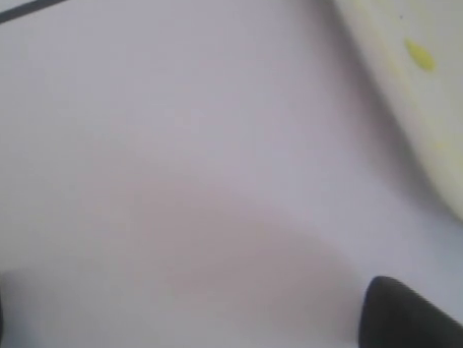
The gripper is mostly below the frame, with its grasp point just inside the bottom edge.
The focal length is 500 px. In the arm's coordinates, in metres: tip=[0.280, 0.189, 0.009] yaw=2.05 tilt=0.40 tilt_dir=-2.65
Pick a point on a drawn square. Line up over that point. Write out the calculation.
Drawn square: pixel (7, 16)
Where the gripper would land: (186, 325)
Offset right in the image: about -0.050 m
Offset up in the image: about 0.080 m
Image right, in the arm's axes = (cos(yaw), sin(yaw)) = (cos(2.05), sin(2.05)) = (-0.461, 0.887)
Image up, in the arm's axes = (-sin(yaw), cos(yaw)) = (-0.887, -0.461)
Move = offset right * image right + offset up * image up = -0.050 * (-0.461, 0.887) + 0.080 * (-0.887, -0.461) = (-0.048, -0.081) m
Goal = tip + move = (0.280, 0.189) + (-0.048, -0.081) = (0.232, 0.108) m
Distance to move = sqrt((-0.048)^2 + (-0.081)^2) = 0.094 m
Lined up already (within 0.02 m)? 0.094 >= 0.02, so no
